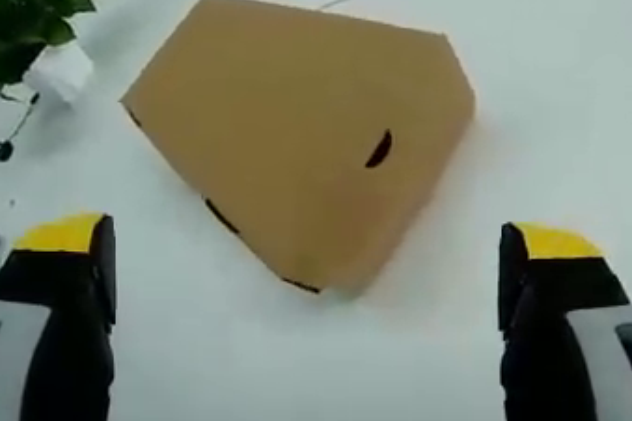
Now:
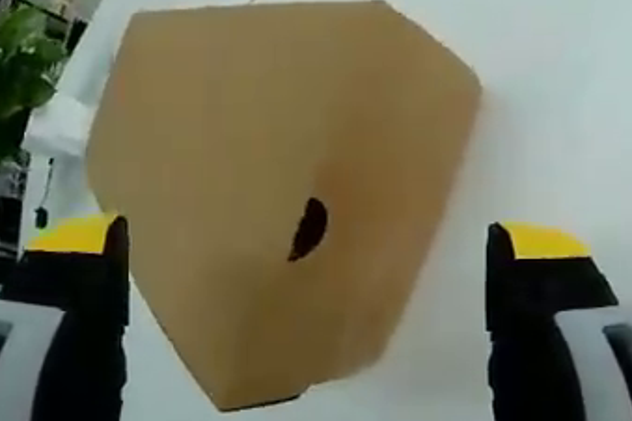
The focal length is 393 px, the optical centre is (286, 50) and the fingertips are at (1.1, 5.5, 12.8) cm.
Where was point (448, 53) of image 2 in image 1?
[465, 80]
